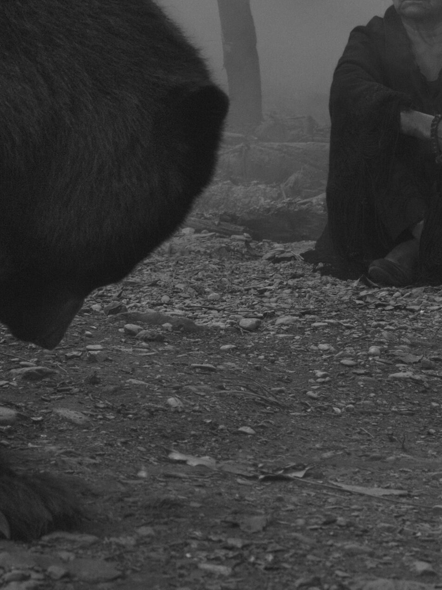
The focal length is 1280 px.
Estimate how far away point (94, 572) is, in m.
2.205
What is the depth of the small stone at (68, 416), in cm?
338.3
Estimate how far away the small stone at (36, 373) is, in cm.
380.7
